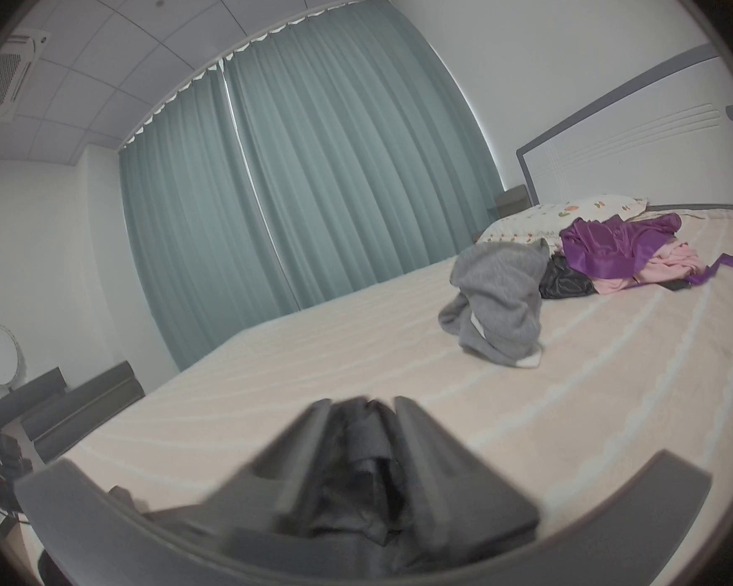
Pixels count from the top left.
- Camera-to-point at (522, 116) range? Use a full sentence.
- Judging by eye, the point at (522, 116) is 3 ft from the camera.
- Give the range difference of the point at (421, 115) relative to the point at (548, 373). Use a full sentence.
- Compared with the point at (548, 373), the point at (421, 115) is farther from the lens by 3 ft.
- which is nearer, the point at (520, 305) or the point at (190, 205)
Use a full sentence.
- Of the point at (520, 305) and the point at (190, 205), the one in front from the camera's view is the point at (520, 305).
